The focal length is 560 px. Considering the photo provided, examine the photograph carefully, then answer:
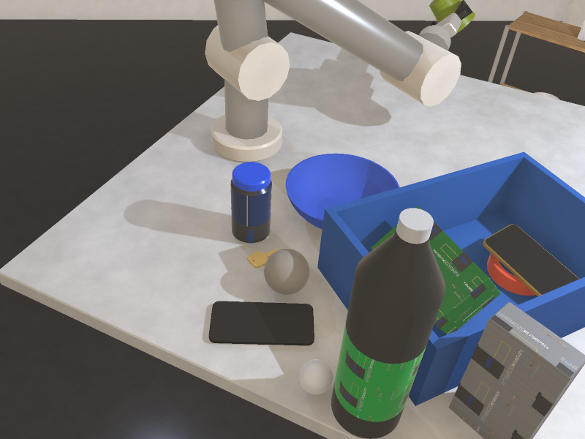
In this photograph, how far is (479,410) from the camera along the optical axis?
65.9 cm

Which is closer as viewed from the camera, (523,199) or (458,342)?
(458,342)

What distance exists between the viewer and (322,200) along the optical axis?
3.244ft

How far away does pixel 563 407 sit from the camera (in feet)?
2.339

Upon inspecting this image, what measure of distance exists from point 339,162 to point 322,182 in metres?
0.047

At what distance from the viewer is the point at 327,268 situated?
83.6 centimetres

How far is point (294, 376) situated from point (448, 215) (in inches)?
15.29

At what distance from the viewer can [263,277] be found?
0.850 meters

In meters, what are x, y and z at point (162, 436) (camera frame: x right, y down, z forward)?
(-0.370, 0.619, 1.597)

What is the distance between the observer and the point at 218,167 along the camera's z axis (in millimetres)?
1051

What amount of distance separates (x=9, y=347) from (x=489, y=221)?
154.2 centimetres

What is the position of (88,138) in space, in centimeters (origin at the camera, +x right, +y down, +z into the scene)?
(-97.5, -38.7, 267.9)

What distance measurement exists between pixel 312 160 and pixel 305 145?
0.135 metres

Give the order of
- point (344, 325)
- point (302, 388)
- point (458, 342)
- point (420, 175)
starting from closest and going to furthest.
point (458, 342) → point (302, 388) → point (344, 325) → point (420, 175)

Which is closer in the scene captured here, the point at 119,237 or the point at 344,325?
the point at 344,325

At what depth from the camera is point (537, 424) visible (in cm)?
59.4

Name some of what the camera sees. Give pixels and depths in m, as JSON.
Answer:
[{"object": "bowl", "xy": [334, 183], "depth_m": 1.011}, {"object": "jar", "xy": [251, 202], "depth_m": 0.839}, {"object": "ball", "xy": [287, 271], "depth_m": 0.783}]

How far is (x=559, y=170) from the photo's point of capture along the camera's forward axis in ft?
3.635
